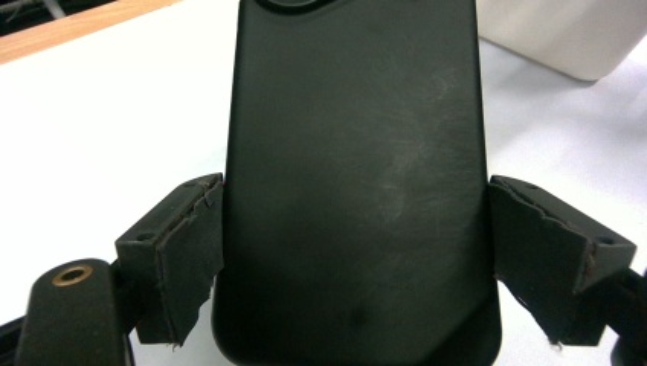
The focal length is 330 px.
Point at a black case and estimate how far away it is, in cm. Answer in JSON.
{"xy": [356, 285], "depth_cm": 8.2}
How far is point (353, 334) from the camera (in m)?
0.080
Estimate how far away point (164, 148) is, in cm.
22.7
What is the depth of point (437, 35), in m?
0.094
